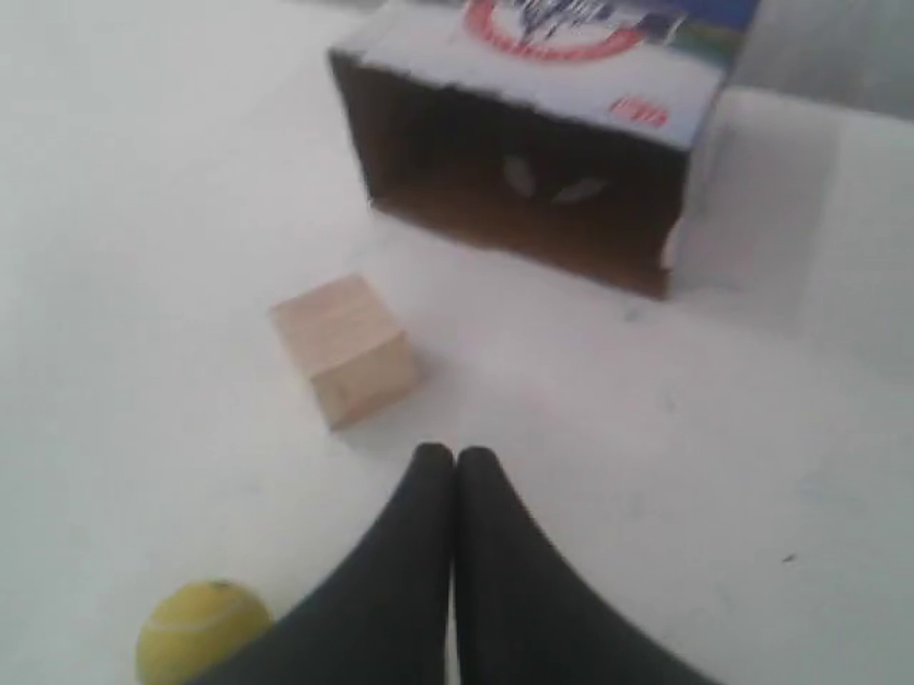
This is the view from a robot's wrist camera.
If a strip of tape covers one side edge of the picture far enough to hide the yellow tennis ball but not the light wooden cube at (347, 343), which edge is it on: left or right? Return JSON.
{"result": "left"}
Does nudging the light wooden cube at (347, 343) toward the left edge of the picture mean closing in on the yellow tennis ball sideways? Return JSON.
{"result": "yes"}
